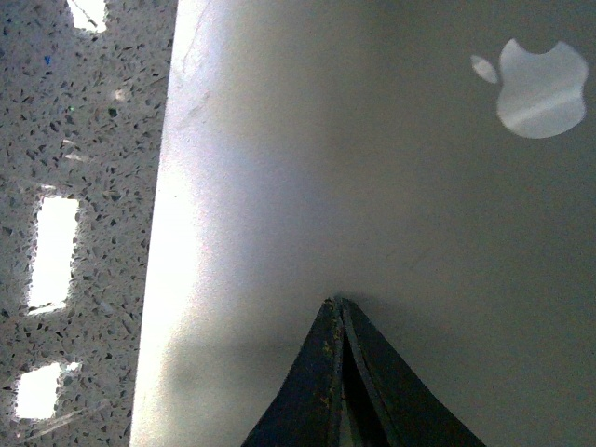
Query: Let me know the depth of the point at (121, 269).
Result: approximately 11.1cm
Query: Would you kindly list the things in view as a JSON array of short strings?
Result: ["silver metallic panel with a logo", "speckled grey surface", "dark gripper fingers"]
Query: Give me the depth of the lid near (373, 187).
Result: approximately 10.4cm
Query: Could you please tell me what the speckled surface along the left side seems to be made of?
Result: It seems to be made of polished stone or terrazzo.
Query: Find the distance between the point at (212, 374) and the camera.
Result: approximately 10.4cm
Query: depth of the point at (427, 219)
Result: approximately 10.5cm
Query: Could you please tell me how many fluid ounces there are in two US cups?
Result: There are 16 US fluid ounces in two US cups.
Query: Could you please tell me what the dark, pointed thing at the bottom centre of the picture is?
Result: The gripper's fingertips
